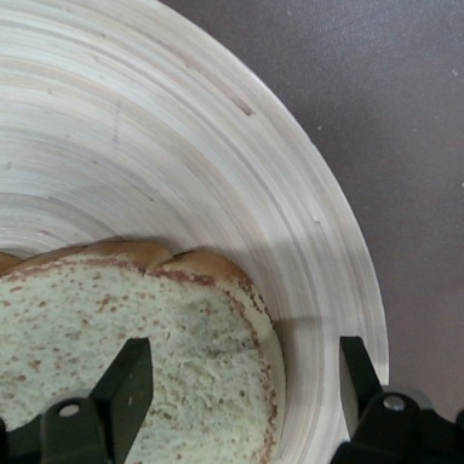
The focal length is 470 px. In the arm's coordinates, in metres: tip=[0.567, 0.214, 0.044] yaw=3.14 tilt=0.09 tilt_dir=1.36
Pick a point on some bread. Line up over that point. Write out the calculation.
Bread: at (10, 334)
Spot straight below the gripper: (245, 346)
Gap right in the picture ≈ -0.091 m
Gap up in the picture ≈ 0.001 m
Picture right, in the arm's axes = (cos(yaw), sin(yaw)) = (cos(3.14), sin(3.14)) = (-1.000, 0.002)
Picture up, in the arm's axes = (-sin(yaw), cos(yaw)) = (-0.002, -1.000)
Move = gap right × picture right + gap up × picture up = -0.091 × (-1.000, 0.002) + 0.001 × (-0.002, -1.000) = (0.091, -0.001) m
Target = tip + move = (0.567, 0.214) + (0.091, -0.001) = (0.658, 0.213) m
Length of the move = √(0.091² + (-0.001)²) = 0.091 m
Lined up already (within 0.02 m)? 0.091 ≥ 0.02, so no
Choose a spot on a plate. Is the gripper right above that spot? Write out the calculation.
Plate: at (61, 112)
Spot straight below the gripper: (245, 346)
Gap right in the picture ≈ -0.065 m
Gap up in the picture ≈ 0.085 m
Picture right, in the arm's axes = (cos(yaw), sin(yaw)) = (cos(3.14), sin(3.14)) = (-1.000, 0.002)
Picture up, in the arm's axes = (-sin(yaw), cos(yaw)) = (-0.002, -1.000)
Move = gap right × picture right + gap up × picture up = -0.065 × (-1.000, 0.002) + 0.085 × (-0.002, -1.000) = (0.065, -0.085) m
Target = tip + move = (0.567, 0.214) + (0.065, -0.085) = (0.632, 0.129) m
Length of the move = √(0.065² + (-0.085)²) = 0.107 m
Lined up (within 0.02 m)? 0.107 ≥ 0.02, so no
